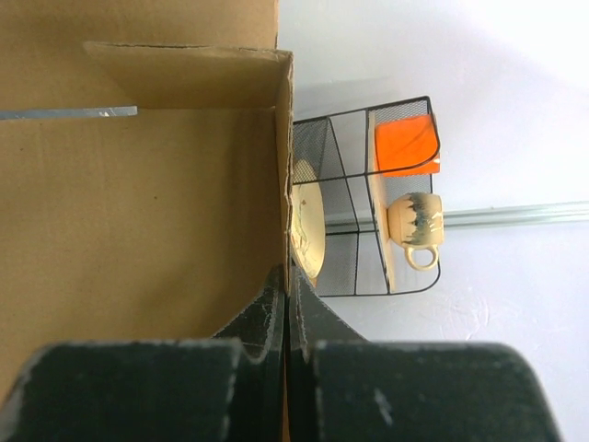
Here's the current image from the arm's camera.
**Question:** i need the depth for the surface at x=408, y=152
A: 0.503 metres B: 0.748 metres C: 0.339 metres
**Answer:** A

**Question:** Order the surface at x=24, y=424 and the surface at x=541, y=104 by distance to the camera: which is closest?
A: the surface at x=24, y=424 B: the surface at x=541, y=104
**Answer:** A

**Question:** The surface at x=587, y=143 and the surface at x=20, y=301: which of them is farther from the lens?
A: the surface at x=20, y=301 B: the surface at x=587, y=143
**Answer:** B

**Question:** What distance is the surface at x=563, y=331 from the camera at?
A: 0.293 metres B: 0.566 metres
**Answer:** B

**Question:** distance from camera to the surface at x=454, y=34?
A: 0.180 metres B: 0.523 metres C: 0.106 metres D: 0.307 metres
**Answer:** B

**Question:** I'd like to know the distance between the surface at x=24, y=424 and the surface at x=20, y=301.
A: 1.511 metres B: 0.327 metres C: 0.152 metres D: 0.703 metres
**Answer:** C

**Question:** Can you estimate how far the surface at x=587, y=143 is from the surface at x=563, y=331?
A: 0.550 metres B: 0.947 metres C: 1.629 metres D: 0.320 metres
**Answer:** D

